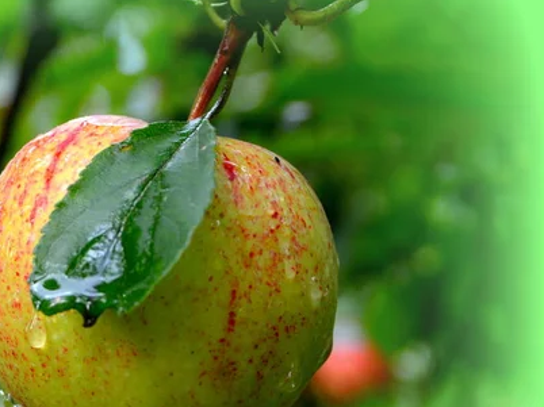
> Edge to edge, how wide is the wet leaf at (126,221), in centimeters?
Somewhere near 2.7 cm.
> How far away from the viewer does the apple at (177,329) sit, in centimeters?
It's roughly 31.4 cm from the lens.
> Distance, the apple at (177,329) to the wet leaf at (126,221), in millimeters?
It comes to 30 mm.
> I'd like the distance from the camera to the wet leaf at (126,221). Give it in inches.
About 11.8 in from the camera.
